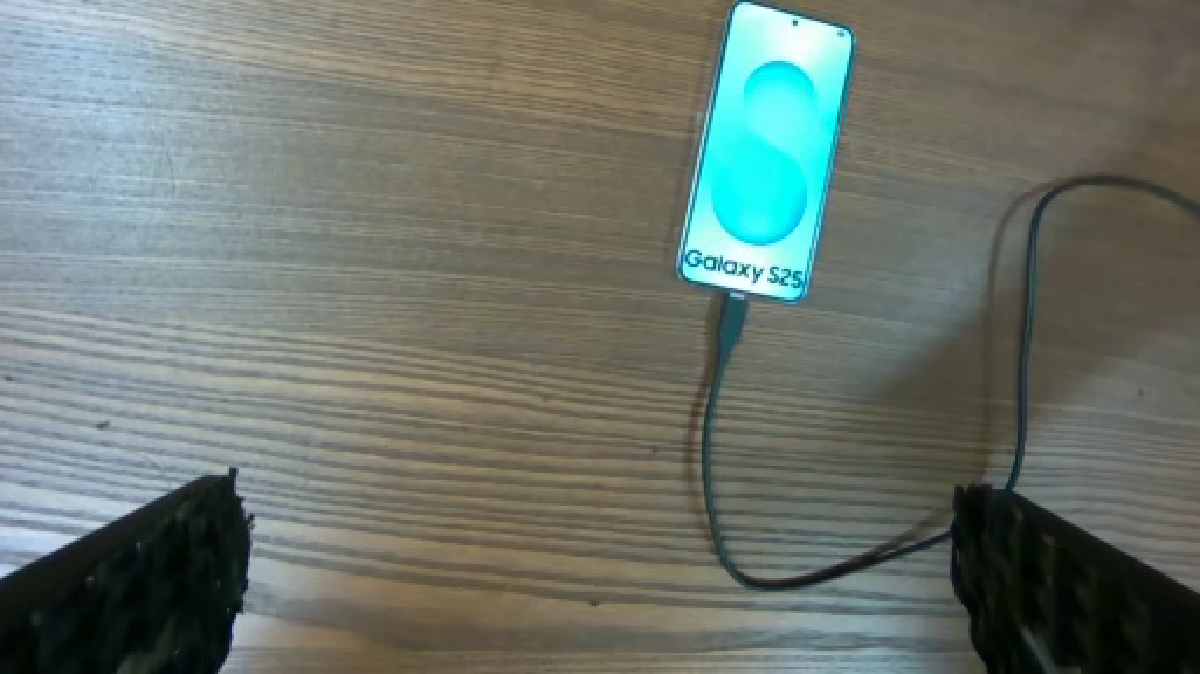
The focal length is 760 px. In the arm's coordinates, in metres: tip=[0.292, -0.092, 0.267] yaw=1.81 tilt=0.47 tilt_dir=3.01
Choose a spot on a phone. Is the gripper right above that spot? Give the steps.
Phone: at (761, 183)
Where the gripper would land: (505, 312)
Error right in the picture ~ 0.129 m
Error up in the picture ~ 0.066 m
Picture right, in the arm's axes = (cos(yaw), sin(yaw)) = (cos(1.81), sin(1.81)) = (-0.237, 0.972)
Picture up, in the arm's axes = (-sin(yaw), cos(yaw)) = (-0.972, -0.237)
Move = error right * picture right + error up * picture up = 0.129 * (-0.237, 0.972) + 0.066 * (-0.972, -0.237) = (-0.095, 0.110) m
Goal = tip + move = (0.292, -0.092) + (-0.095, 0.110) = (0.197, 0.018) m
Distance to move = sqrt((-0.095)**2 + 0.110**2) = 0.145 m
Lined up (within 0.02 m)? 0.145 >= 0.02, so no
